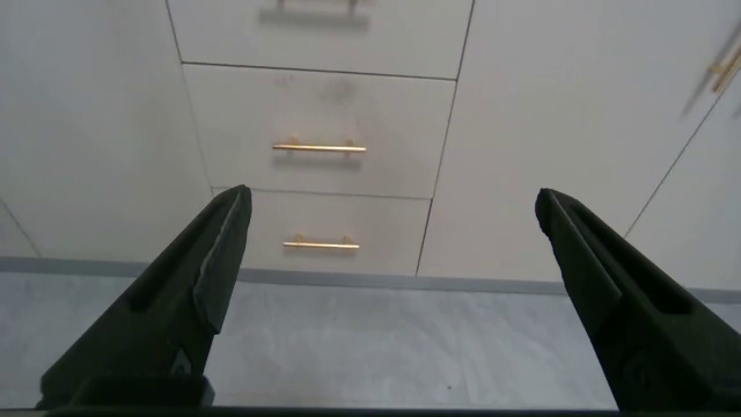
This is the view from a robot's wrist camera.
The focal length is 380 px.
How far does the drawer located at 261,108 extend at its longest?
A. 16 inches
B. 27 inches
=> A
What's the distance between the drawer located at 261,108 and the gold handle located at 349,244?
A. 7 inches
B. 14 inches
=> B
